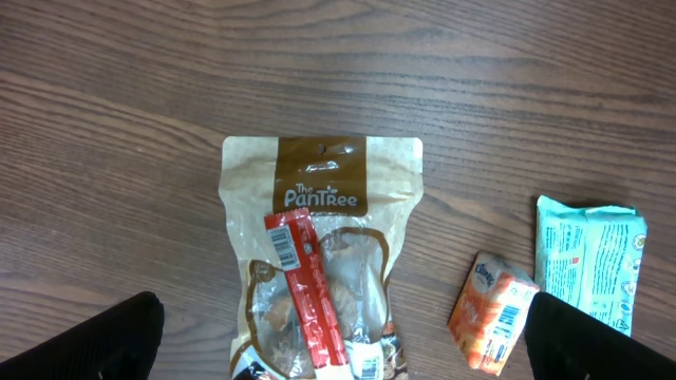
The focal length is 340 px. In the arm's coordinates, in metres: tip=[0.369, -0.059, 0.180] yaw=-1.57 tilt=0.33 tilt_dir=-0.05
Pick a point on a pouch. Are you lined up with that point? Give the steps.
Pouch: pixel (322, 179)
Going straight down, the gripper lands at: (333, 208)
Offset right in the image ~ -0.008 m
Offset up in the image ~ 0.020 m
Image right, in the arm's axes = (cos(yaw), sin(yaw)) = (cos(-1.57), sin(-1.57)) = (0.001, -1.000)
Image up, in the arm's axes = (-sin(yaw), cos(yaw)) = (1.000, 0.001)
Move = offset right * image right + offset up * image up = -0.008 * (0.001, -1.000) + 0.020 * (1.000, 0.001) = (0.020, 0.008) m
Goal = tip + move = (0.369, -0.059) + (0.020, 0.008) = (0.389, -0.051) m
Length of the move = sqrt(0.020**2 + 0.008**2) = 0.022 m
Lined up (within 0.02 m)? 0.022 >= 0.02, so no
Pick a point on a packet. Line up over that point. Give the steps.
Packet: pixel (586, 264)
Going straight down, the gripper lands at: (333, 208)
Offset right in the image ~ 0.197 m
Offset up in the image ~ -0.042 m
Image right, in the arm's axes = (cos(yaw), sin(yaw)) = (cos(-1.57), sin(-1.57)) = (0.001, -1.000)
Image up, in the arm's axes = (-sin(yaw), cos(yaw)) = (1.000, 0.001)
Move = offset right * image right + offset up * image up = 0.197 * (0.001, -1.000) + (-0.042) * (1.000, 0.001) = (-0.042, -0.197) m
Goal = tip + move = (0.369, -0.059) + (-0.042, -0.197) = (0.327, -0.256) m
Length of the move = sqrt((-0.042)**2 + (-0.197)**2) = 0.201 m
Lined up to begin with (within 0.02 m)? 0.201 >= 0.02, so no
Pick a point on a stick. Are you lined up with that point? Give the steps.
Stick: pixel (306, 285)
Going straight down, the gripper lands at: (333, 208)
Offset right in the image ~ -0.019 m
Offset up in the image ~ -0.057 m
Image right, in the arm's axes = (cos(yaw), sin(yaw)) = (cos(-1.57), sin(-1.57)) = (0.001, -1.000)
Image up, in the arm's axes = (-sin(yaw), cos(yaw)) = (1.000, 0.001)
Move = offset right * image right + offset up * image up = -0.019 * (0.001, -1.000) + (-0.057) * (1.000, 0.001) = (-0.057, 0.019) m
Goal = tip + move = (0.369, -0.059) + (-0.057, 0.019) = (0.312, -0.040) m
Length of the move = sqrt((-0.057)**2 + 0.019**2) = 0.060 m
Lined up (within 0.02 m)? 0.060 >= 0.02, so no
